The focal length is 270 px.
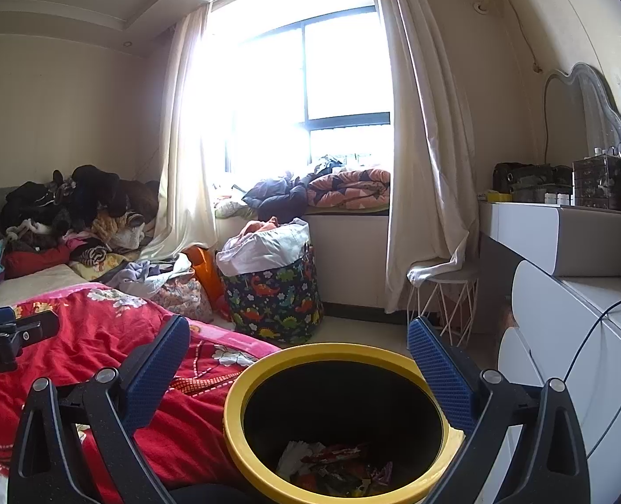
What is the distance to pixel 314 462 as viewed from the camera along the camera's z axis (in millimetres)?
343

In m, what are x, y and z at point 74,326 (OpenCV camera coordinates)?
(-0.537, 0.179, 0.423)

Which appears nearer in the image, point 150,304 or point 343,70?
point 150,304

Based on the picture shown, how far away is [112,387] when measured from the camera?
6.0 cm

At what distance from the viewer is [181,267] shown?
1559mm

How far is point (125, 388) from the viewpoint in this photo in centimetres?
6.3

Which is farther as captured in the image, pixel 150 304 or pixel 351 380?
pixel 150 304

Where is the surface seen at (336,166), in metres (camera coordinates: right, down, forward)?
(0.175, -0.557, 1.698)

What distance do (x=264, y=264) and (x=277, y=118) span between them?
179.4 cm

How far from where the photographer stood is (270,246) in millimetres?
1288

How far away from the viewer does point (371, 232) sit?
1510 millimetres

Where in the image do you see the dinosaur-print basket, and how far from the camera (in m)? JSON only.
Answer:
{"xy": [274, 294], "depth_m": 1.310}

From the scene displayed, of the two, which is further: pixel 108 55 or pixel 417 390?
pixel 108 55

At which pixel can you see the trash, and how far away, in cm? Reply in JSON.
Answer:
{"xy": [332, 465], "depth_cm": 33.4}

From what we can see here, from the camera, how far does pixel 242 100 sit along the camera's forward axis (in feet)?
8.375

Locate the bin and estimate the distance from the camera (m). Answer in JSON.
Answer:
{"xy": [323, 353], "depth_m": 0.381}

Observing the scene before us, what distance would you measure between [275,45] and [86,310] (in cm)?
296.9

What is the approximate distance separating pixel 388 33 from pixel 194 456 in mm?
1769

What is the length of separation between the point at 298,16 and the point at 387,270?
101.76 inches

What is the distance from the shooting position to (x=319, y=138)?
229.9 centimetres
